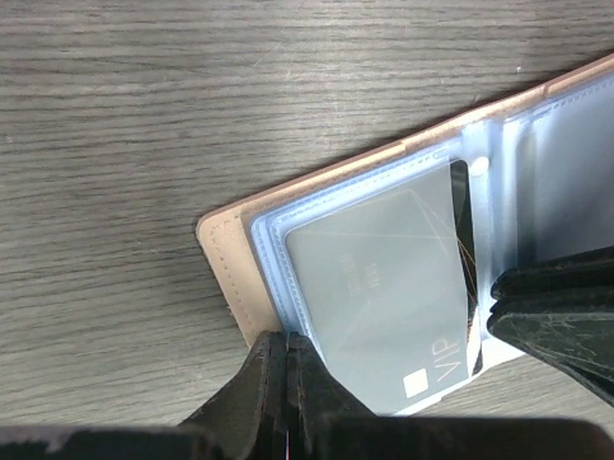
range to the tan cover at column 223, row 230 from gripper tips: 4.1 cm
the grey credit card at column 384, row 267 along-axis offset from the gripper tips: 1.5 cm
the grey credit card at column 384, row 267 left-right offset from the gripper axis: 2.9 cm right
